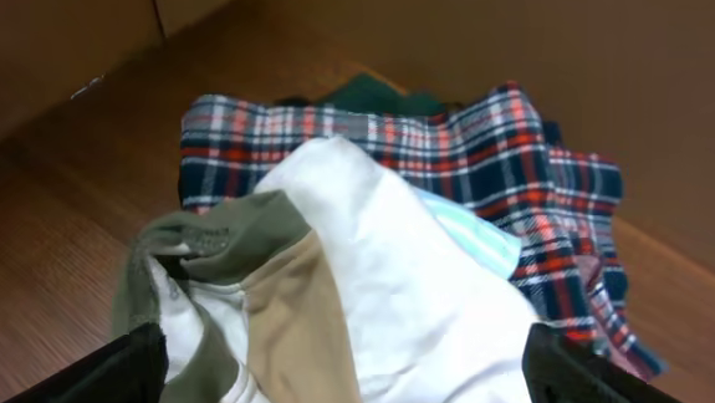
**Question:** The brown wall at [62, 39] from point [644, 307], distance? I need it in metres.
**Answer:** 0.504

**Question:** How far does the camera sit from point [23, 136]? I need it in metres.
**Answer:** 0.308

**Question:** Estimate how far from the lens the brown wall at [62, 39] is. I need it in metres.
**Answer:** 0.304

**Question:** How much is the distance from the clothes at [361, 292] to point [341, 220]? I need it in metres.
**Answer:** 0.027

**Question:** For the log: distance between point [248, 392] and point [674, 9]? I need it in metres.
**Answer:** 0.299

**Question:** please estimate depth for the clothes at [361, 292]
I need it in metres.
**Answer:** 0.147

